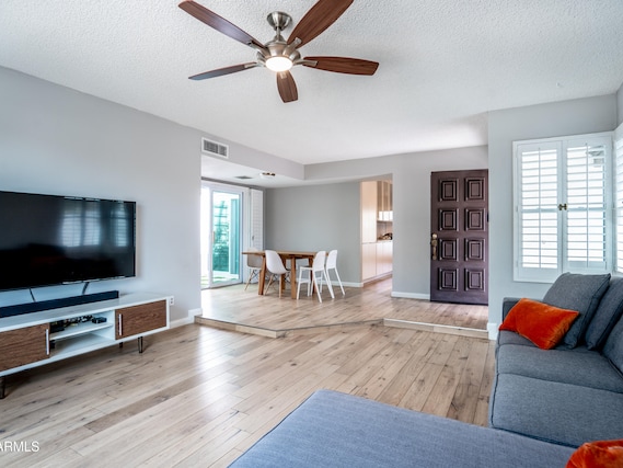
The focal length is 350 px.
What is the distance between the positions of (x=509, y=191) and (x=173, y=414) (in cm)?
369

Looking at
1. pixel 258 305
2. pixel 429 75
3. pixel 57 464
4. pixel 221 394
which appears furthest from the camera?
pixel 258 305

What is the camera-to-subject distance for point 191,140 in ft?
14.6

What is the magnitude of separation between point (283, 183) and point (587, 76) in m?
5.27

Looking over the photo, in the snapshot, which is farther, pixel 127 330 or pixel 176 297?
pixel 176 297

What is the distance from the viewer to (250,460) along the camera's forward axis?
3.55 ft

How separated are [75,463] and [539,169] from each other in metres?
4.34

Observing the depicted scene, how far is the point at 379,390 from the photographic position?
8.41 ft

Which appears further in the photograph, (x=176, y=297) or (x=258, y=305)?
(x=258, y=305)

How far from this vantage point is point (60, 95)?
3.19 metres

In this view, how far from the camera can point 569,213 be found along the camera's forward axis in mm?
3429

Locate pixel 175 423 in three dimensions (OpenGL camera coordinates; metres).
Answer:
(-0.83, -1.15, -2.13)

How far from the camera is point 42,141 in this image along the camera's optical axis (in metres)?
3.07

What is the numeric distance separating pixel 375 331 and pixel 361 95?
8.60 feet

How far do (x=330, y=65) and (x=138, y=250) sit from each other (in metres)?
2.82

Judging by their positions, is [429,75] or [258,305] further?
[258,305]

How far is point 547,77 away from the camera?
3010mm

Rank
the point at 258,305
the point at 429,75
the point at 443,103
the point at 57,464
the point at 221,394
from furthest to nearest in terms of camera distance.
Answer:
the point at 258,305 → the point at 443,103 → the point at 429,75 → the point at 221,394 → the point at 57,464

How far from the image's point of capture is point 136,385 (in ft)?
8.72

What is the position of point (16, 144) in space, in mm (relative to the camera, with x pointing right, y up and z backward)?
(-2463, 752, -2916)

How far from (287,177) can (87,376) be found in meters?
4.49

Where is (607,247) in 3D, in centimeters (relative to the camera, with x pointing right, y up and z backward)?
(278, -12, -328)

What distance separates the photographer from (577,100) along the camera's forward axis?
11.3 feet
